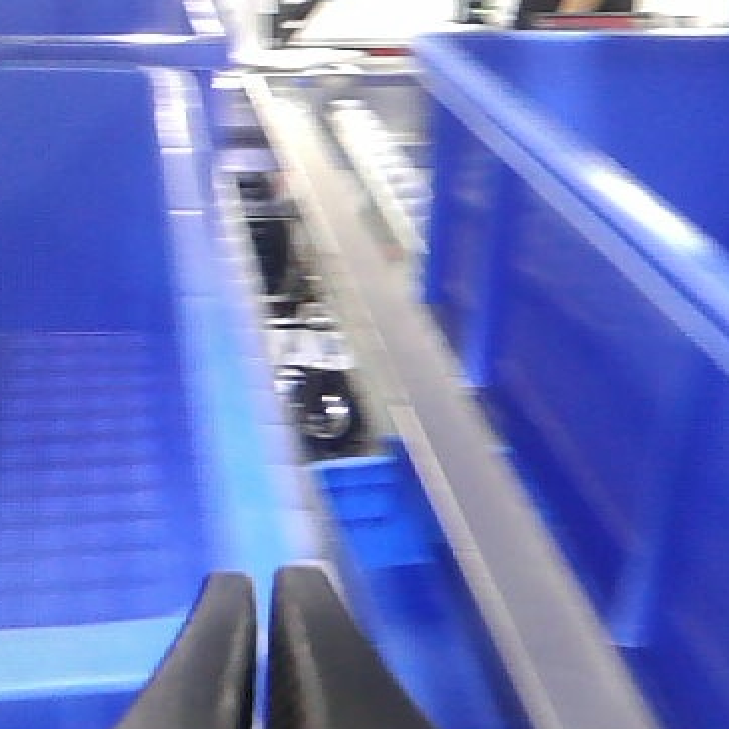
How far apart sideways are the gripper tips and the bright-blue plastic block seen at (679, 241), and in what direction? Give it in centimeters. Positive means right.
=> 13.8
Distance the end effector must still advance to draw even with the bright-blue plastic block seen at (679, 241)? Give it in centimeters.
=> 21.5
